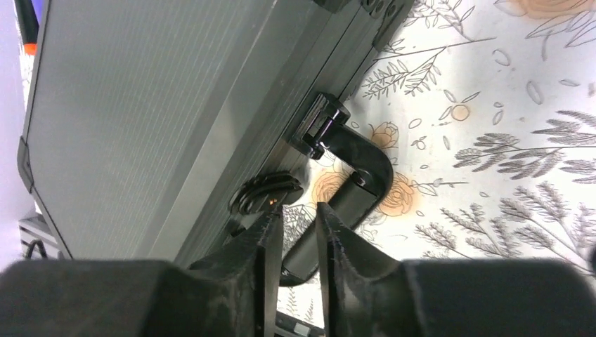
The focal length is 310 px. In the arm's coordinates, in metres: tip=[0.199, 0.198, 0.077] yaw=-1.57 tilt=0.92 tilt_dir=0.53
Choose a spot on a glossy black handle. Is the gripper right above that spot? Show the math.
Glossy black handle: pixel (363, 191)
Where the gripper would land: (346, 192)
Offset right in the picture ≈ 0.011 m
Offset up in the picture ≈ 0.002 m
Picture right, in the arm's axes = (cos(yaw), sin(yaw)) = (cos(-1.57), sin(-1.57)) = (0.001, -1.000)
Picture up, in the arm's axes = (-sin(yaw), cos(yaw)) = (1.000, 0.001)
Move = offset right × picture right + offset up × picture up = 0.011 × (0.001, -1.000) + 0.002 × (1.000, 0.001) = (0.002, -0.011) m
Goal = tip + move = (0.199, 0.198) + (0.002, -0.011) = (0.201, 0.187) m
Distance to move = √(0.002² + (-0.011)²) = 0.011 m
Lined up (within 0.02 m)? 0.011 < 0.02, so yes
